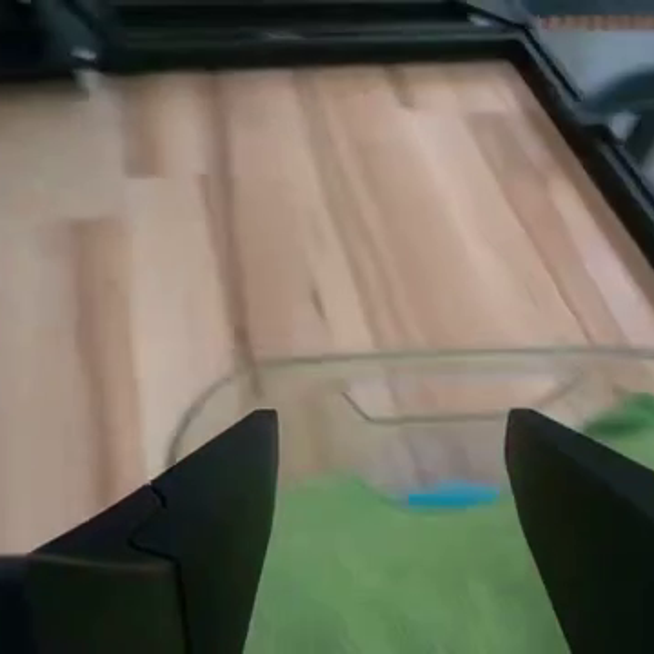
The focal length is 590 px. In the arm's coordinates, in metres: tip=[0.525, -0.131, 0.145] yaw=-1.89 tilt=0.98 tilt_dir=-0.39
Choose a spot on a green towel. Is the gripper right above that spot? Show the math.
Green towel: at (369, 591)
Going straight down, the gripper lands at: (342, 570)
Gap right in the picture ≈ 0.009 m
Gap up in the picture ≈ -0.007 m
Picture right, in the arm's axes = (cos(yaw), sin(yaw)) = (cos(-1.89), sin(-1.89)) = (-0.314, -0.949)
Picture up, in the arm's axes = (-sin(yaw), cos(yaw)) = (0.949, -0.314)
Move = gap right × picture right + gap up × picture up = 0.009 × (-0.314, -0.949) + (-0.007) × (0.949, -0.314) = (-0.009, -0.006) m
Target = tip + move = (0.525, -0.131) + (-0.009, -0.006) = (0.516, -0.137) m
Distance to move = √((-0.009)² + (-0.006)²) = 0.011 m
Lined up (within 0.02 m)? 0.011 < 0.02, so yes
